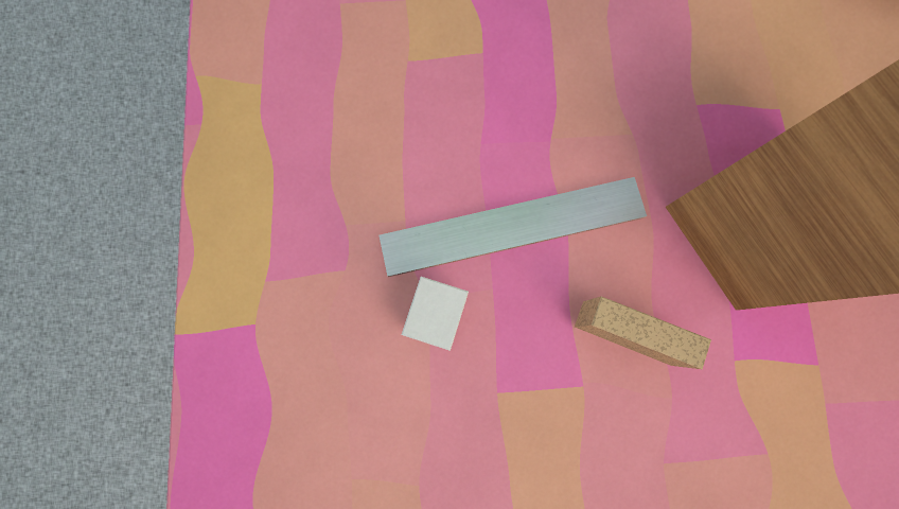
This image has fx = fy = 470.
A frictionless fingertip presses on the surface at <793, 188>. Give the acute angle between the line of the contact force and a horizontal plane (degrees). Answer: 0°.
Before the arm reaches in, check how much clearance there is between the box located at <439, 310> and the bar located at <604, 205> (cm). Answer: 1.5 cm.
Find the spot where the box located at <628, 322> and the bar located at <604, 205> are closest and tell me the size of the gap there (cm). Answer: 4.7 cm.
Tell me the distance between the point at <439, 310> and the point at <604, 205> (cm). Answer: 15.3 cm.
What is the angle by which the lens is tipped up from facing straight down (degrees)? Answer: 10°.
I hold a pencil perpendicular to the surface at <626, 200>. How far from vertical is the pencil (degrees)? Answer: 0°.
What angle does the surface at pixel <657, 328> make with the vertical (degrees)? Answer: 90°.
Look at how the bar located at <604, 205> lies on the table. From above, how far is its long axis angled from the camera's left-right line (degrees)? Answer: 13°.
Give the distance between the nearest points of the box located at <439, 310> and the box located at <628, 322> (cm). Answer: 7.6 cm.
